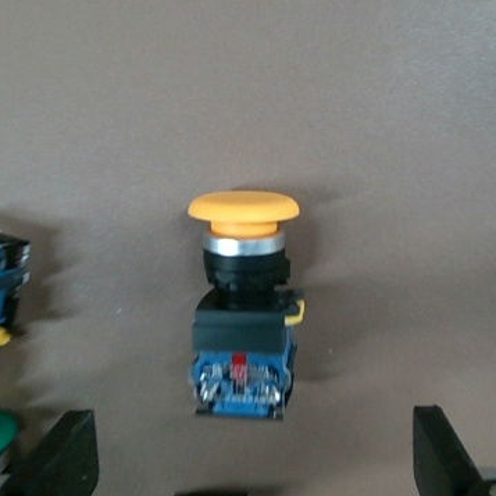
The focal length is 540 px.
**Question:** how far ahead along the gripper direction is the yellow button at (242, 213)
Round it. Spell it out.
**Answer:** One inch

